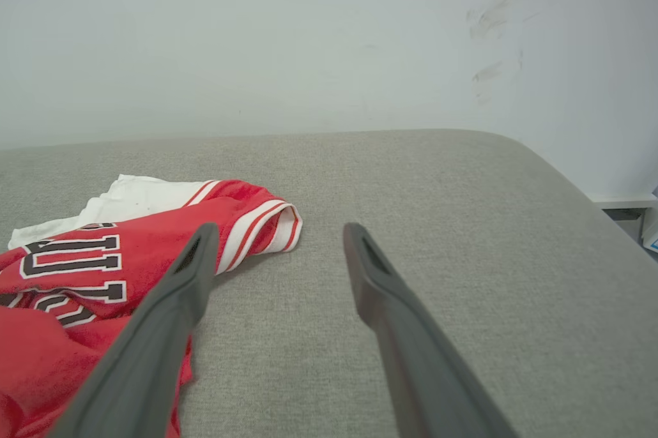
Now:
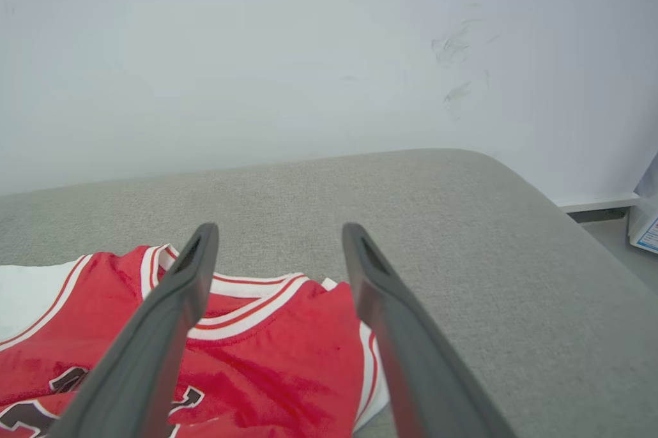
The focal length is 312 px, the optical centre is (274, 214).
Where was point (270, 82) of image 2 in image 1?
[288, 45]
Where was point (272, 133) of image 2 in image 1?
[285, 102]
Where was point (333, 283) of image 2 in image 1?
hidden
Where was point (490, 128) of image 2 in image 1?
[516, 114]
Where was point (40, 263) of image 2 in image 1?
[30, 223]
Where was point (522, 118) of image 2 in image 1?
[551, 106]
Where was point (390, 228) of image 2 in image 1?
[415, 210]
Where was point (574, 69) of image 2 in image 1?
[612, 57]
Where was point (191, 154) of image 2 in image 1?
[197, 120]
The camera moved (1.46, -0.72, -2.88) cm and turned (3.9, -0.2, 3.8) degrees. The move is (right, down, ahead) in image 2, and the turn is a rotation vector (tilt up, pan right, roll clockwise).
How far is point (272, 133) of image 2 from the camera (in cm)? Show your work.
Match in image 1: (285, 102)
Lens distortion: small
Corrected for the turn = (285, 102) rotated by (-3.9, 0.2, -3.8) degrees = (279, 125)
Parallax in y = 125 − 133 = -8 px, too small to triangulate
Estimated depth ≈ 60.8 cm
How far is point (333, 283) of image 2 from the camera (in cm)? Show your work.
Match in image 1: hidden, so can't triangulate
Estimated depth ≈ 26.0 cm
